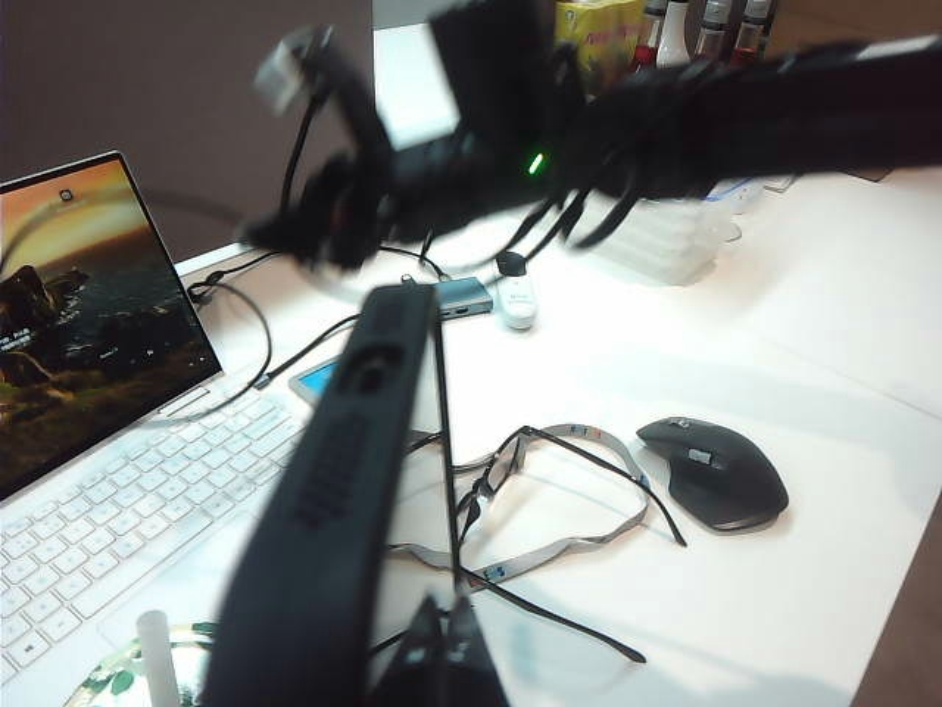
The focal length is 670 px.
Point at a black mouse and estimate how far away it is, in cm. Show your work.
Location: (714, 472)
Endpoints: (688, 418), (749, 529)
Size in pixels = √((749 - 688)² + (529 - 418)²) = 127 px
Real size ≈ 9.7 cm
Depth = focal length × real size / size in pixels = 670 × 9.7 / 127 = 51.2 cm
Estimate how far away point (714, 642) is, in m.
0.43
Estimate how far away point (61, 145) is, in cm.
56.4
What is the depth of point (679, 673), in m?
0.42
